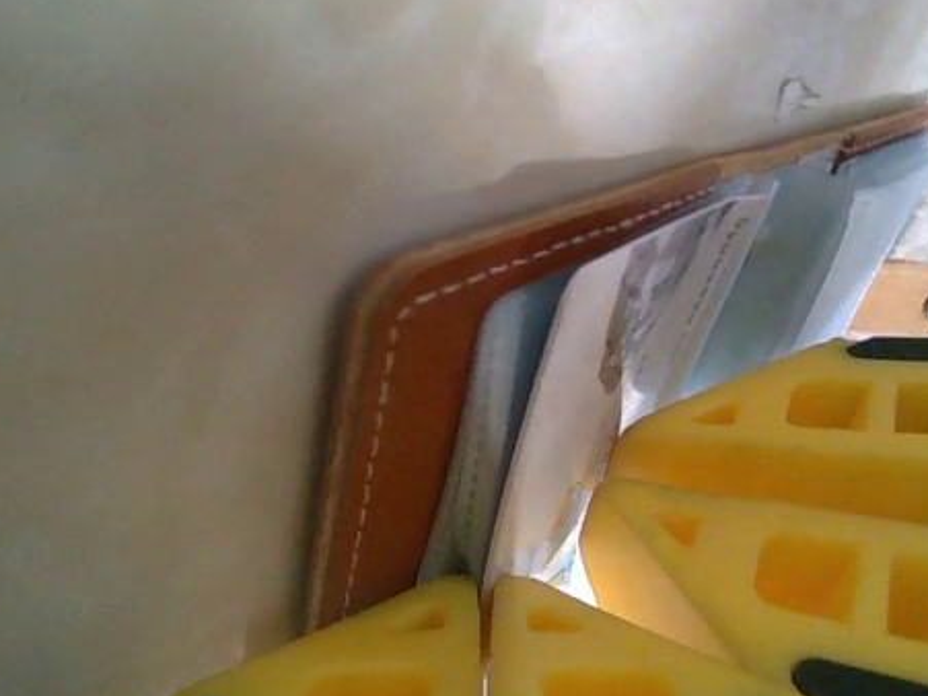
the card holder near (x=418, y=311) alignment move from the gripper's centerline (centimetres; count right and up as positive): (-0.6, 4.4)
